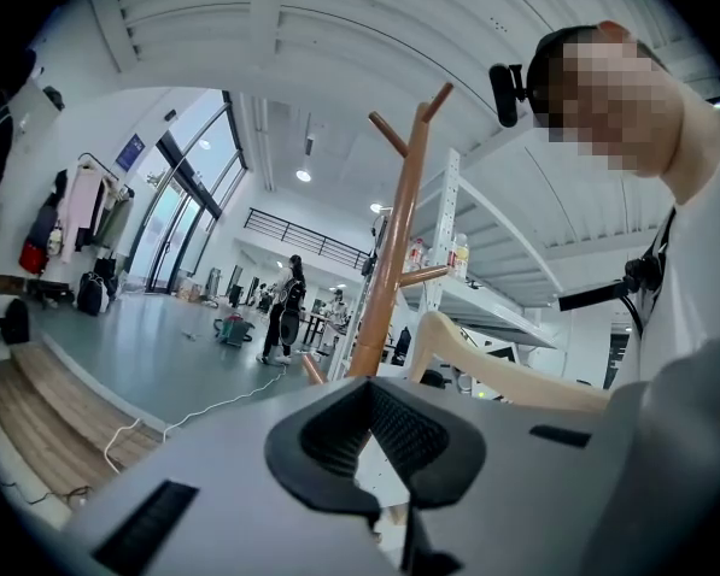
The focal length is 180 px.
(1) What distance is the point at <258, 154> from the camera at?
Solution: 4.51 meters
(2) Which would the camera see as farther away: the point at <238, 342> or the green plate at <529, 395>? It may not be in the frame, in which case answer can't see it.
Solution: can't see it
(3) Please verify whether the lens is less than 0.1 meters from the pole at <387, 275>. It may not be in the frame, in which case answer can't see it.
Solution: No
